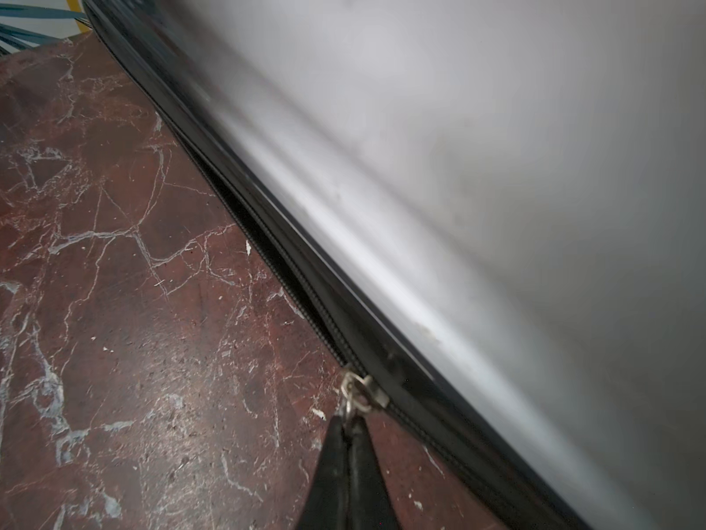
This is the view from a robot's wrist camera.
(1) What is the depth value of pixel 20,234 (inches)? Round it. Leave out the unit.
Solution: 11
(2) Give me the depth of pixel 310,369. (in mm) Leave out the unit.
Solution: 219
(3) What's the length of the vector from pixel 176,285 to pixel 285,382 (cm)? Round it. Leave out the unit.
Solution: 13
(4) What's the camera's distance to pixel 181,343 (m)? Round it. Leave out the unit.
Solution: 0.23
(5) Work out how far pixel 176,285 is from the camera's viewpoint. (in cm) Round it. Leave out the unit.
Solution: 25
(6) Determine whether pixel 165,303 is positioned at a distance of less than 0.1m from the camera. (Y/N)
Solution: N
